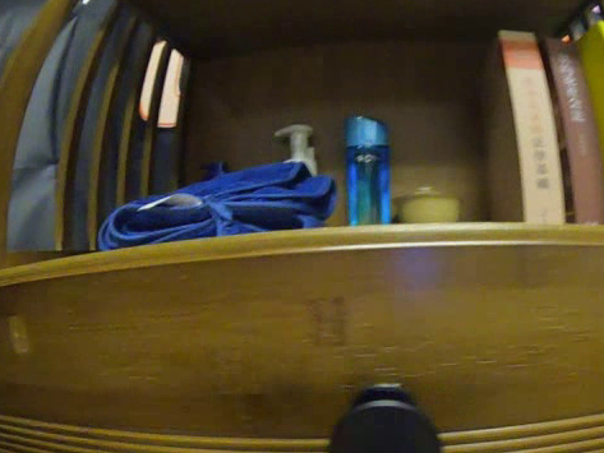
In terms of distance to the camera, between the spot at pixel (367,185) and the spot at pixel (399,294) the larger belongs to the spot at pixel (367,185).
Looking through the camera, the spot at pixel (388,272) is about 16.5 centimeters away.
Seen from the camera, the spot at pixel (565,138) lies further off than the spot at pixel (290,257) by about 18.1 centimeters.
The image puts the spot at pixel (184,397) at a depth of 17.4 centimeters.
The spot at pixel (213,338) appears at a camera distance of 17.4 centimeters.
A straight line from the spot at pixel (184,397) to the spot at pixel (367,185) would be 37.3 centimeters long.
